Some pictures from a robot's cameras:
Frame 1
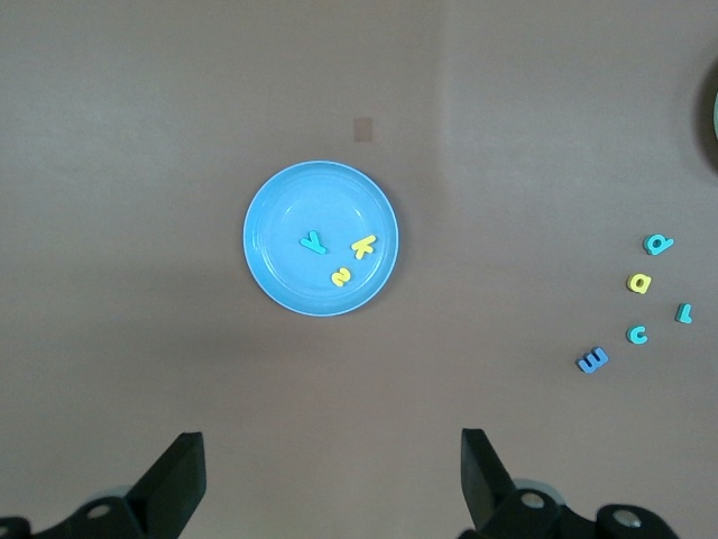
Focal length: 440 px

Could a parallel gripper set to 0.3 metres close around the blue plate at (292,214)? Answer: Yes
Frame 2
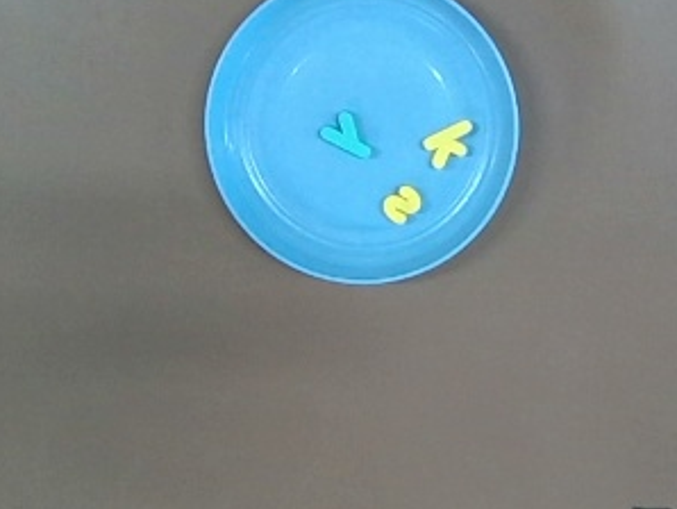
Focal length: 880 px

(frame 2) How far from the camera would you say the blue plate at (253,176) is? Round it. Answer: About 0.57 metres
